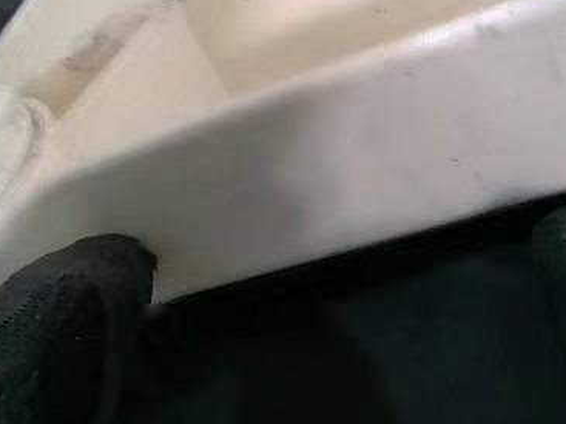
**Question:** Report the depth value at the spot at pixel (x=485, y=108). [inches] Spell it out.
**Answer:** three inches

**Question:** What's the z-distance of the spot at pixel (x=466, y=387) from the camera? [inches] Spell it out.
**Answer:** four inches

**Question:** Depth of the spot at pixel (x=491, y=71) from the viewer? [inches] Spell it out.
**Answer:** three inches

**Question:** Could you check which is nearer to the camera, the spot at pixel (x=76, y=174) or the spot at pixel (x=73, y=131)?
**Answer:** the spot at pixel (x=76, y=174)

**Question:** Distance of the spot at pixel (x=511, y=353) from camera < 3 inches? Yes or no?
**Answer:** no

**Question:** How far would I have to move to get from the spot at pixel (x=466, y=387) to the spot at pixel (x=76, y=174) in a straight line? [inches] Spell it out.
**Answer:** three inches

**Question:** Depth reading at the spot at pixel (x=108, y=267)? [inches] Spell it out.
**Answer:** three inches

